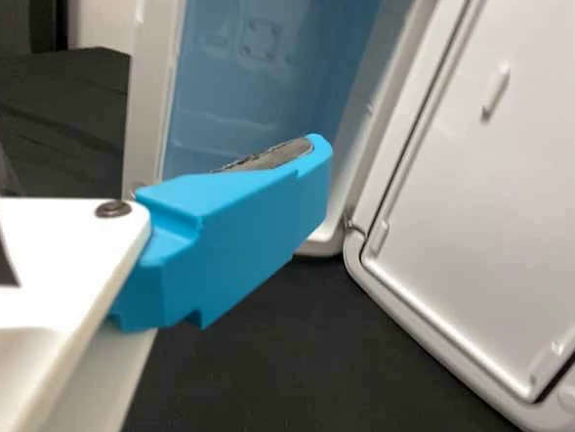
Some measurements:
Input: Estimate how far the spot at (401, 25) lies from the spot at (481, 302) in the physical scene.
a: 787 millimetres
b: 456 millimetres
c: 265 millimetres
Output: c
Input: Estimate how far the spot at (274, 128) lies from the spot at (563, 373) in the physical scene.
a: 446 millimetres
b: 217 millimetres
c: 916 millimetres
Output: a
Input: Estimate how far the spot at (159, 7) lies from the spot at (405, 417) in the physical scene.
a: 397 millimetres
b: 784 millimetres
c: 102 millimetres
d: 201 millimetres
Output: a
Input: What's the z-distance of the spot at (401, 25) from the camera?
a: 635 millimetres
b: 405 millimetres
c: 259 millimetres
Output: b
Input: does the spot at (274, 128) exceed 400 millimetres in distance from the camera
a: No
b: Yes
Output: b
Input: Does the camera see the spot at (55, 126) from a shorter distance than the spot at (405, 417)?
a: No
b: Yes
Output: a
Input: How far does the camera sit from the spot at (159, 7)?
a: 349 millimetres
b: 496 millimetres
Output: a
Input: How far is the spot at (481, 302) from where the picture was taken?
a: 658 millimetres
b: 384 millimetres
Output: b
